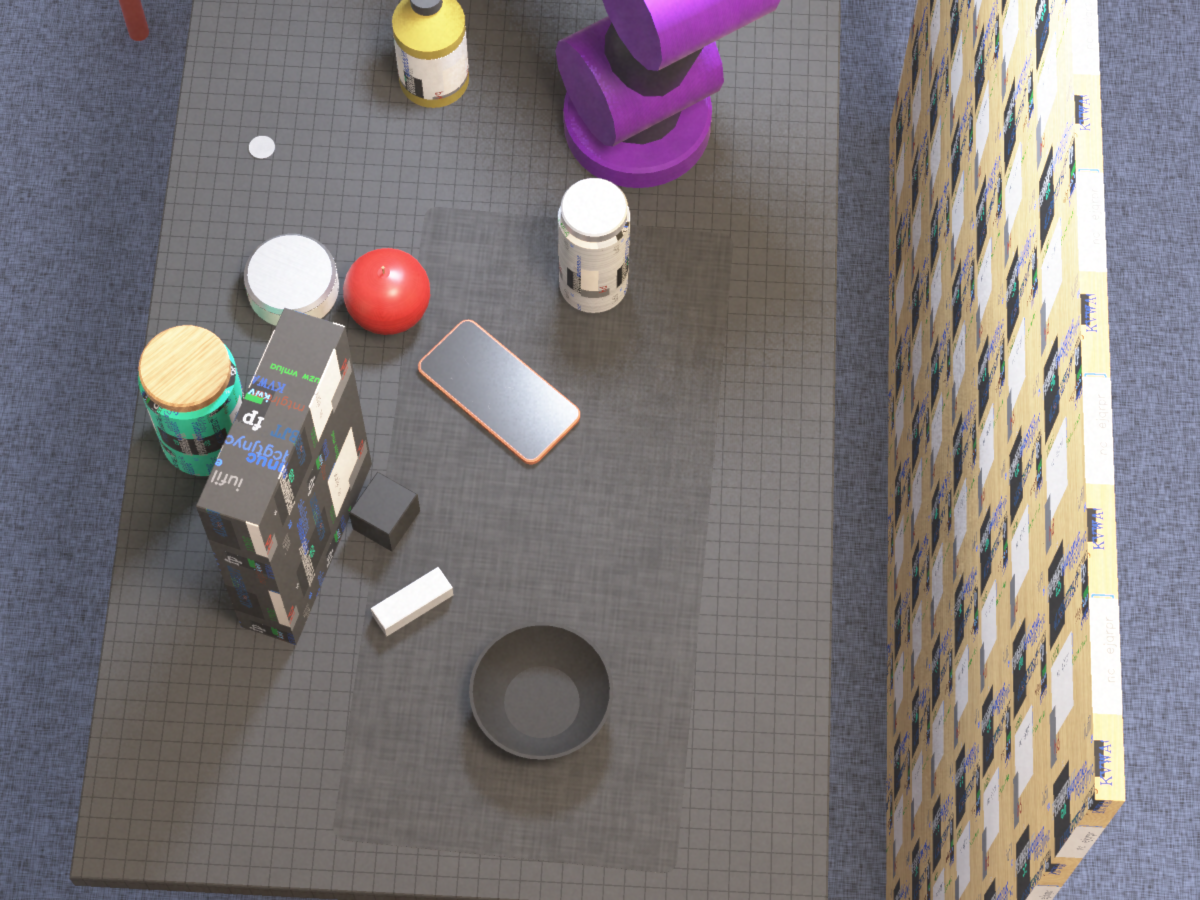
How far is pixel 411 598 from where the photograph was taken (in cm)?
215.3

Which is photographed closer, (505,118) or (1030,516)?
(1030,516)

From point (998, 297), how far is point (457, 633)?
1.896 ft

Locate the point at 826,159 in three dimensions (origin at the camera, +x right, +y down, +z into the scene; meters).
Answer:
(0.217, -0.278, 2.358)

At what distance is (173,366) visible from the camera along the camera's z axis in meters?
2.10

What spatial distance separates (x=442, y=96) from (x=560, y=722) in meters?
0.63

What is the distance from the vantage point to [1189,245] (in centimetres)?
327.9

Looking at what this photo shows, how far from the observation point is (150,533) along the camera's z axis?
2.20 meters

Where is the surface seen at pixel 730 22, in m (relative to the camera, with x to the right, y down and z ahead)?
(0.108, -0.353, 2.034)

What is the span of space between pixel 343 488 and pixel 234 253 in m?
0.30

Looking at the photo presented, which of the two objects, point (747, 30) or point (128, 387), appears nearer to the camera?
point (747, 30)

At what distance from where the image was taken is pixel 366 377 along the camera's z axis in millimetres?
2262

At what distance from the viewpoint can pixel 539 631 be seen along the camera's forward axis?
213.2cm

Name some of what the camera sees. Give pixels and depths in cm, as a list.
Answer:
- jar [593,245]: 216.9 cm
- box [287,476]: 194.3 cm

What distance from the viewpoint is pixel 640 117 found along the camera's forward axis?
7.357 ft

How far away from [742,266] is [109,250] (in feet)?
4.06

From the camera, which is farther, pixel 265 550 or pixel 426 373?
pixel 426 373

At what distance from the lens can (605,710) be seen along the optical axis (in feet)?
6.88
